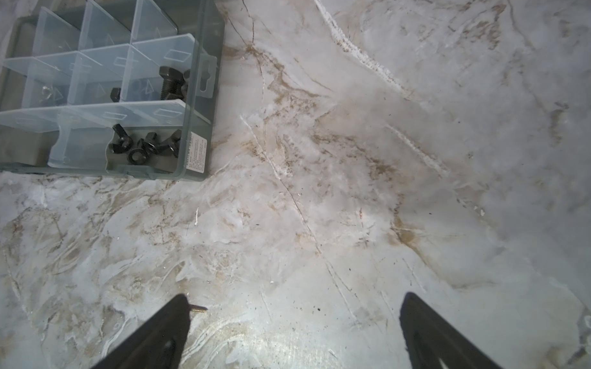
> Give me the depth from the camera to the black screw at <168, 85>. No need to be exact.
Somewhere near 26 centimeters.
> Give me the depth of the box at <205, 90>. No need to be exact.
Somewhere near 23 centimeters.
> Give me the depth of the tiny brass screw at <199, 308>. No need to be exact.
Somewhere near 23 centimeters.
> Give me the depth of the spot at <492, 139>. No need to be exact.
Somewhere near 19 centimeters.
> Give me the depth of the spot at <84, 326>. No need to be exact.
Somewhere near 26 centimeters.
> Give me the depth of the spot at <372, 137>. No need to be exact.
Somewhere near 21 centimeters.
